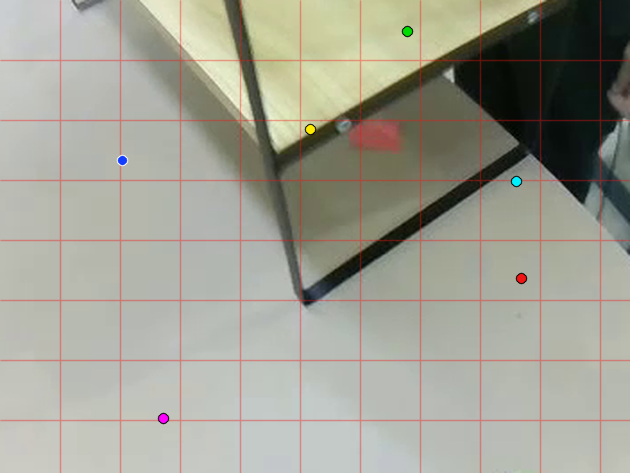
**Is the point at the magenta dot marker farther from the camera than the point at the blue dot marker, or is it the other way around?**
The point at the blue dot marker.

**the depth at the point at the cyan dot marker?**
43.4 cm.

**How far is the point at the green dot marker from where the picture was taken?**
29.5 cm.

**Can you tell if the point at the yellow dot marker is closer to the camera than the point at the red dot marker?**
Yes.

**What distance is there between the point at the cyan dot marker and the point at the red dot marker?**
7.4 cm.

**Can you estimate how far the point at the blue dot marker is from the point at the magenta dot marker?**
21.8 cm.

